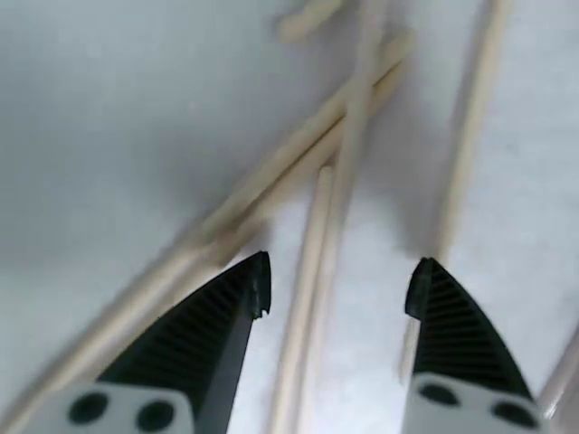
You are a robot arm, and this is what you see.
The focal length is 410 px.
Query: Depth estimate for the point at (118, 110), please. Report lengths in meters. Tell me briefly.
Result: Looking through the camera, the point at (118, 110) is about 0.11 meters away.
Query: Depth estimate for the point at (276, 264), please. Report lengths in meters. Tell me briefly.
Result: Looking through the camera, the point at (276, 264) is about 0.12 meters away.
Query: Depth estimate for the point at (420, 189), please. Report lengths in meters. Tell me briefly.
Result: Looking through the camera, the point at (420, 189) is about 0.12 meters away.
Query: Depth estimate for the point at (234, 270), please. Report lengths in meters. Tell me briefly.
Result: Looking through the camera, the point at (234, 270) is about 0.11 meters away.
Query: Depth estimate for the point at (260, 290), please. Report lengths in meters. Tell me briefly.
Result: Looking through the camera, the point at (260, 290) is about 0.12 meters away.
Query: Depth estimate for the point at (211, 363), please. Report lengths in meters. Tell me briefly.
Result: Looking through the camera, the point at (211, 363) is about 0.09 meters away.
